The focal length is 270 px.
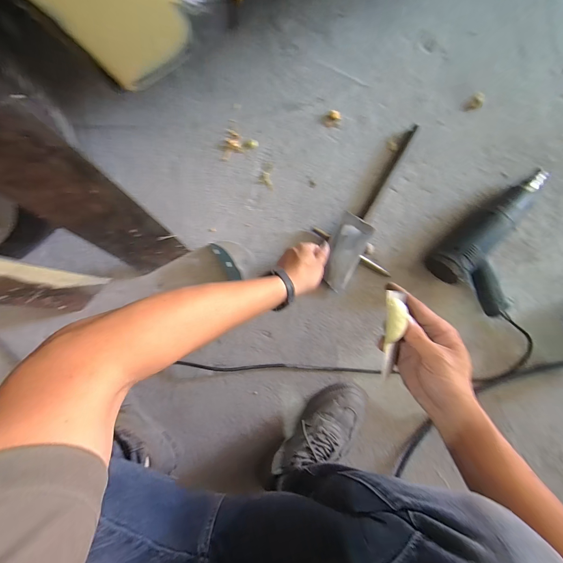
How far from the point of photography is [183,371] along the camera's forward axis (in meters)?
0.544

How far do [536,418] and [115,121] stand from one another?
106.3 cm

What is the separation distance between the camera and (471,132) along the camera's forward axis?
53.8 cm

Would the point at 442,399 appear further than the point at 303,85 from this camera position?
No

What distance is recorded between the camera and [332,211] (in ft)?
1.743

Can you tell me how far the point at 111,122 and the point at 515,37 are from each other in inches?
30.99

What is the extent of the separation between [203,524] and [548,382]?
72.5 cm

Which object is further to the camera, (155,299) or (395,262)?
(395,262)

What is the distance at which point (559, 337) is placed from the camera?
0.604 m

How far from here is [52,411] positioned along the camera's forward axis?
0.555 ft

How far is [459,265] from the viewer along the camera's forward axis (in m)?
0.482

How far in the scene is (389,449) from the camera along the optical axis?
1.889 feet

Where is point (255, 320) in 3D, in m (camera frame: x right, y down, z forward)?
(-0.051, 0.078, 0.545)

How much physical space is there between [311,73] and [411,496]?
26.06 inches

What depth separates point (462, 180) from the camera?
1.741ft

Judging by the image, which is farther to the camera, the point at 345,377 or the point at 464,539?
the point at 345,377

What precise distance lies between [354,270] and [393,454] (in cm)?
40.0

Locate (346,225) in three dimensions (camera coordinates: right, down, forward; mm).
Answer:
(122, -106, 506)

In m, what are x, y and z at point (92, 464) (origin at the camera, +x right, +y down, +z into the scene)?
(-0.111, 0.108, 0.164)

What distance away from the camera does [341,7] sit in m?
0.505

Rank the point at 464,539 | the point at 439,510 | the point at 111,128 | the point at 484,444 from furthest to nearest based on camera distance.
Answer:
the point at 111,128 > the point at 484,444 > the point at 439,510 > the point at 464,539

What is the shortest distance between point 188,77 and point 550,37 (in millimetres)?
677

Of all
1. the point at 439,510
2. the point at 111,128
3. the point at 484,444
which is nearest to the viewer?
the point at 439,510
